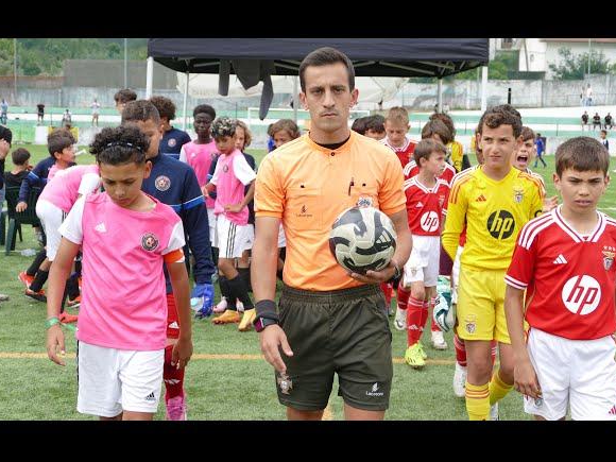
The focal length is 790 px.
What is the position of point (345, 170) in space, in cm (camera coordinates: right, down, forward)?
(17, -28, 368)

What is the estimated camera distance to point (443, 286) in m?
5.55

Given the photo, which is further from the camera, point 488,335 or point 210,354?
point 210,354

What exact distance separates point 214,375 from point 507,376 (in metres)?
2.58

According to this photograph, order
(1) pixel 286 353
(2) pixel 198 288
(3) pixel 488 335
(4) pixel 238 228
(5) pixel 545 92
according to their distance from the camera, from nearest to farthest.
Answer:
(1) pixel 286 353, (3) pixel 488 335, (2) pixel 198 288, (4) pixel 238 228, (5) pixel 545 92

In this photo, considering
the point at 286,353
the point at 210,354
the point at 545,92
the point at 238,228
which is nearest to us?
the point at 286,353

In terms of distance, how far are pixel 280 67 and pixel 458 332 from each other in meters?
10.7

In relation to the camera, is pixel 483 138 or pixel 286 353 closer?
pixel 286 353

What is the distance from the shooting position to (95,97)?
220ft

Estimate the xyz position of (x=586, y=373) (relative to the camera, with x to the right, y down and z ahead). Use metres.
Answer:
(1.37, 0.70, 3.89)

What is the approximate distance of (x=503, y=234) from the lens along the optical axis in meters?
5.19

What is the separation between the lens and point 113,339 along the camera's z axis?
4039 mm

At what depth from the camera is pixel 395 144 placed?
8.96m

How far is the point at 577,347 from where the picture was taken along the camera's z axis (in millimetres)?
3888

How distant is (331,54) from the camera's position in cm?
357

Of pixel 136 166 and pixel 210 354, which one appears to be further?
pixel 210 354

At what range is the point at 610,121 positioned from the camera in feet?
178

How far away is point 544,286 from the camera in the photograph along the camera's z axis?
398 centimetres

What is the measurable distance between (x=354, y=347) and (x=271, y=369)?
3294 millimetres

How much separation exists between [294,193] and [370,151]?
0.42m

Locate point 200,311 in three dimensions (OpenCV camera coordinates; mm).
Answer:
(-1159, 868, 8554)

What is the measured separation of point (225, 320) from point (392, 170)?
5062mm

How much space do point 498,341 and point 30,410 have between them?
3330 millimetres
